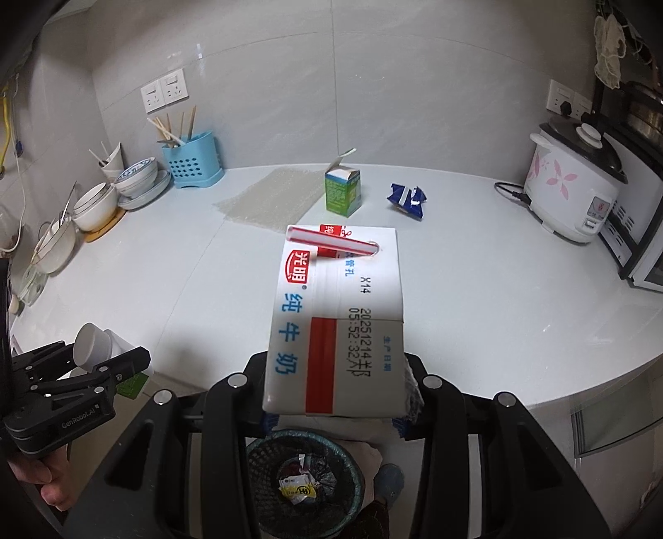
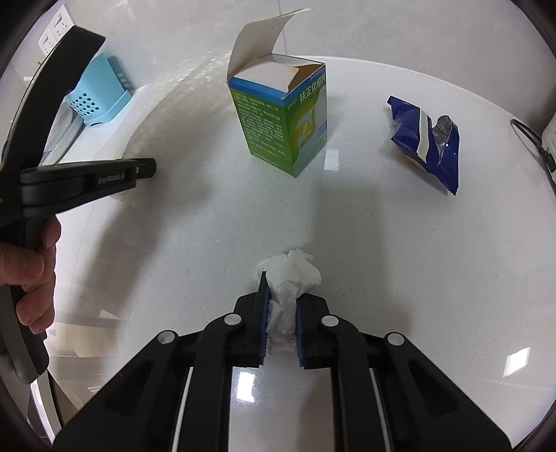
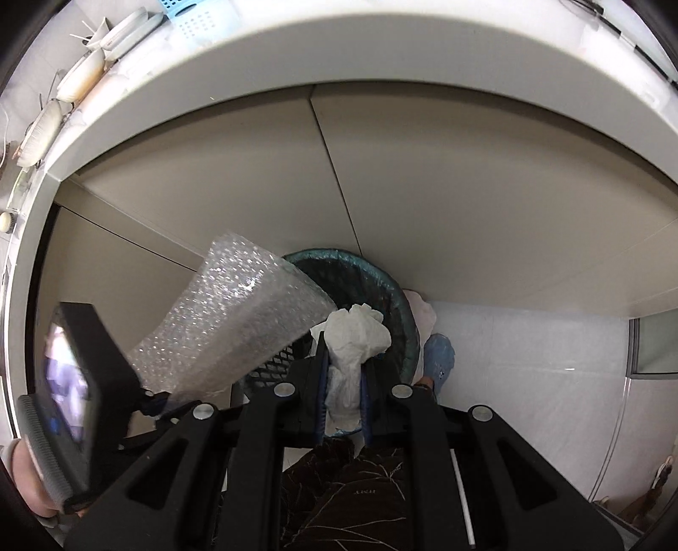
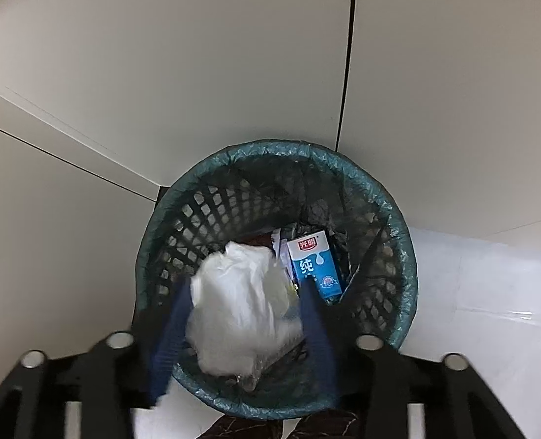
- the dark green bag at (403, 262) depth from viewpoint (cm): 26
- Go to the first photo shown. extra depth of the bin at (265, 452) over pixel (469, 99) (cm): 7
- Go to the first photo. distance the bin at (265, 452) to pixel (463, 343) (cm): 54
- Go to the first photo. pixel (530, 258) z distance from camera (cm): 36
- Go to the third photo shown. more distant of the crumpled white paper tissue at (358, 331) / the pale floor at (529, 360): pale floor
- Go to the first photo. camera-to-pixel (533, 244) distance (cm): 39
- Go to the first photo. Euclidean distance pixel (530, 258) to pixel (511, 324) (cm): 17
